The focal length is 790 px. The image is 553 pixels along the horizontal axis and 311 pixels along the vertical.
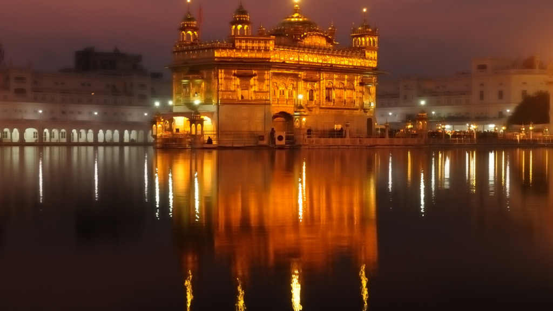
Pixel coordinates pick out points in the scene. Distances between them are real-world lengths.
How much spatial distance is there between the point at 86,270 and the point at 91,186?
10.0m

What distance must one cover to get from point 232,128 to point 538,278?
4767 centimetres

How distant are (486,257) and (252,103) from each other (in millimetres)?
47104

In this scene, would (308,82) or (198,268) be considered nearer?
(198,268)

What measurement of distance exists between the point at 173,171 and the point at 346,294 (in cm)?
1634

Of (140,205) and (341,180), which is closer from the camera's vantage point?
(140,205)

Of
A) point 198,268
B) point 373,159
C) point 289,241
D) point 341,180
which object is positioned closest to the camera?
point 198,268

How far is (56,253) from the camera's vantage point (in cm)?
835

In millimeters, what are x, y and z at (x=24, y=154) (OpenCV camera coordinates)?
(-12890, -69, 40656)

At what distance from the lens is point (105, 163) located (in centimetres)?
2880

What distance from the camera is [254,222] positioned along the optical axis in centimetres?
1073

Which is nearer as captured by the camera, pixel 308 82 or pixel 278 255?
pixel 278 255

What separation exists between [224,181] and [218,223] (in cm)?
793

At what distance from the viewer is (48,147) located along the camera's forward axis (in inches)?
2296

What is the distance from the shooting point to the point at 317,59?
193ft

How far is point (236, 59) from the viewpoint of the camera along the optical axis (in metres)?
54.3

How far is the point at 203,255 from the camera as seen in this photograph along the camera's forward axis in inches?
324

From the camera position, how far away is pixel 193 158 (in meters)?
33.0

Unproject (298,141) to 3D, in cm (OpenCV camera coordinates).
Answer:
(145, -92, 5125)

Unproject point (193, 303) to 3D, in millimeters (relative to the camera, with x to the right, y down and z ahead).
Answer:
(-664, 1179, 6320)

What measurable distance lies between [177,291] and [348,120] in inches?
2172

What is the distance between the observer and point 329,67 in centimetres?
5928

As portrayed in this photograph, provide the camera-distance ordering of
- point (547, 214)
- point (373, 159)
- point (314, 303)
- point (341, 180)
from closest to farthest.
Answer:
point (314, 303)
point (547, 214)
point (341, 180)
point (373, 159)
